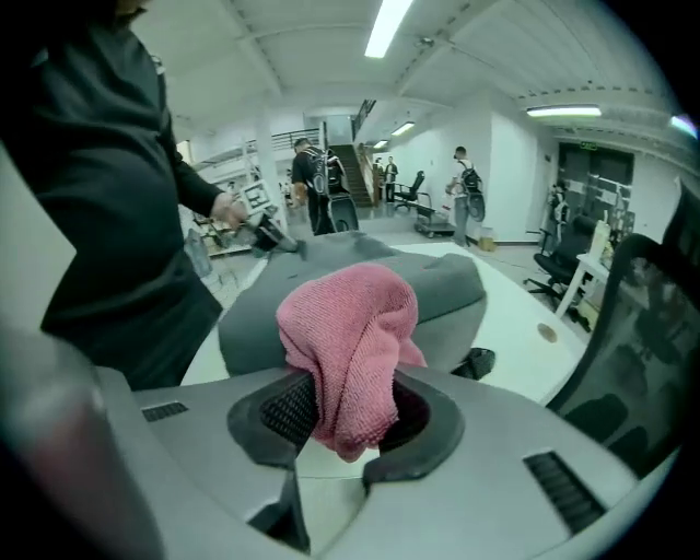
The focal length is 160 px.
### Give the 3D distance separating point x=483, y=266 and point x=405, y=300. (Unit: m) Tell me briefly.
About 0.56 m, straight-line.

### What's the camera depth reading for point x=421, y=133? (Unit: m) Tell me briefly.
The camera is 3.40 m from point x=421, y=133.

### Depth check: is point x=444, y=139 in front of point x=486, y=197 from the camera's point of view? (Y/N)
N

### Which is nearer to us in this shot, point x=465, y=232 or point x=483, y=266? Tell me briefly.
Point x=483, y=266 is closest.

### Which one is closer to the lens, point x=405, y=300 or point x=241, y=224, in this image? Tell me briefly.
That's point x=405, y=300.

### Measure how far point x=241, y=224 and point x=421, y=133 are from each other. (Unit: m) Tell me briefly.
That's roughly 5.32 m.

